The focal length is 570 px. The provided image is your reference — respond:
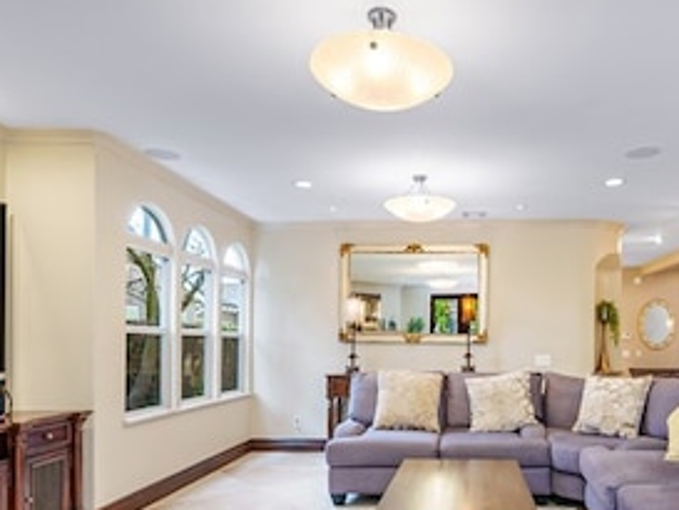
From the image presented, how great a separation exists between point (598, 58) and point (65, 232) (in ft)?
11.3

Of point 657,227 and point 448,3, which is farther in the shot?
point 657,227

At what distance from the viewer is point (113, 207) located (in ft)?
14.6

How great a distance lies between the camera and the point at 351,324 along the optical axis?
21.6 feet

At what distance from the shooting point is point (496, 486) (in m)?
2.68

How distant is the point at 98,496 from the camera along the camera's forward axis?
399 cm

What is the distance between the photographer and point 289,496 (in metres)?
4.56

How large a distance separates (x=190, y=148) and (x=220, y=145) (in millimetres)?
242

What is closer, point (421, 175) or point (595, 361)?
point (421, 175)

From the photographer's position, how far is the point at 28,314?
4.22 meters

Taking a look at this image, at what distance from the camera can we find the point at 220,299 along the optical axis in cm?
620

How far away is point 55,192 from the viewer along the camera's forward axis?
4.33 m

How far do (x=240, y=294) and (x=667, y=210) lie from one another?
4.74 metres

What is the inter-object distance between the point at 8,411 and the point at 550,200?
461 centimetres

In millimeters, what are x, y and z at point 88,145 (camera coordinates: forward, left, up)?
(4327, 1550, 649)

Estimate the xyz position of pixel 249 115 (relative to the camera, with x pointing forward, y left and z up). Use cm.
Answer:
(387, 47, 80)

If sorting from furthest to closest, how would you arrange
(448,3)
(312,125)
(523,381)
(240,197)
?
(240,197), (523,381), (312,125), (448,3)

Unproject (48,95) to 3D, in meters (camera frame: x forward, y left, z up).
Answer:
(3.80, 1.54, 0.83)

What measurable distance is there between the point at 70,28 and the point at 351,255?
13.4ft

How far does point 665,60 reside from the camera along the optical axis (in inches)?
109

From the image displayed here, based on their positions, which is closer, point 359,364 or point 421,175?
point 421,175

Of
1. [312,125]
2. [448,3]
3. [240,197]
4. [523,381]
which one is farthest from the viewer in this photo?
[240,197]

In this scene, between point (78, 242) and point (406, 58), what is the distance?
2.84 metres
